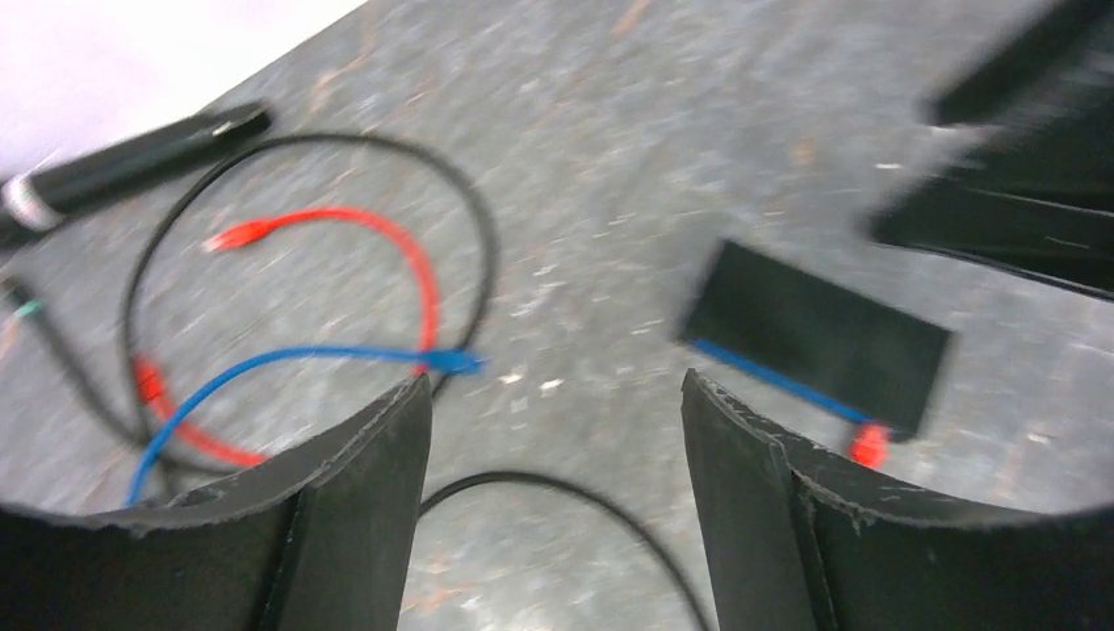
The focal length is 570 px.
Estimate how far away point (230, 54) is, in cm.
44.6
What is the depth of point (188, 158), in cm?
40.8
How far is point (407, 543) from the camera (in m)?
0.12
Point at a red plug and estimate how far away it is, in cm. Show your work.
Pixel: (245, 233)
Opposite edges: (205, 249), (273, 222)
Span in the image = sqrt((273 - 205)^2 + (249 - 222)^2) = 73 px
Physical span ≈ 5.4 cm
Depth = focal length * physical span / span in the image = 570 * 5.4 / 73 = 42.2 cm
